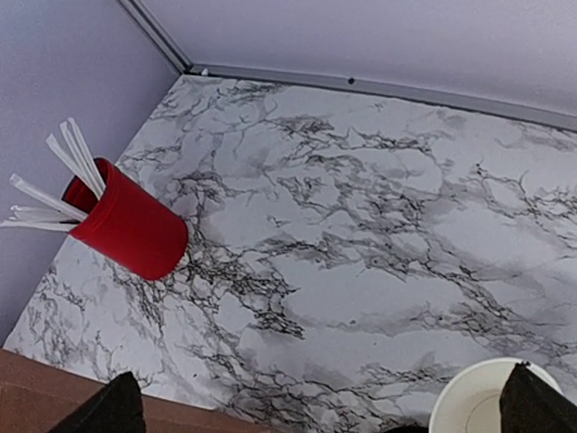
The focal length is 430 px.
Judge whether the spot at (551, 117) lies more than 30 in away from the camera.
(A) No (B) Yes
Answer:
A
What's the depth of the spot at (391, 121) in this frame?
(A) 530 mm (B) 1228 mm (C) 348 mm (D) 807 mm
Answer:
A
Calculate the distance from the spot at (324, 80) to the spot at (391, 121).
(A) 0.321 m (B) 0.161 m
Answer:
B
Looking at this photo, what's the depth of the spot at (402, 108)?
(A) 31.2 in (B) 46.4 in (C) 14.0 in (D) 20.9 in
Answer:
D
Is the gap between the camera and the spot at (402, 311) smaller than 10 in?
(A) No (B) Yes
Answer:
A
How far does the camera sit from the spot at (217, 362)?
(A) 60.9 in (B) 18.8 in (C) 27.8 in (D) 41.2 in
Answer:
B
